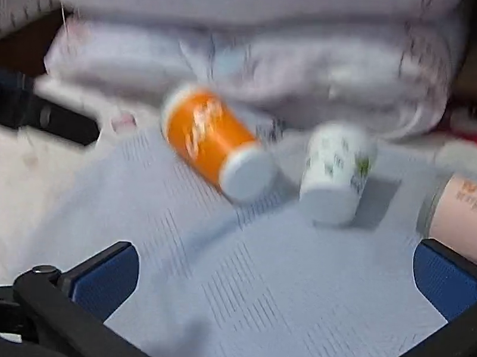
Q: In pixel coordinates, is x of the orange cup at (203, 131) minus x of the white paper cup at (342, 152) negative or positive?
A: negative
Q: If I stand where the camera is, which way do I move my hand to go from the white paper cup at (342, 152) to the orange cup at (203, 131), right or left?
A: left
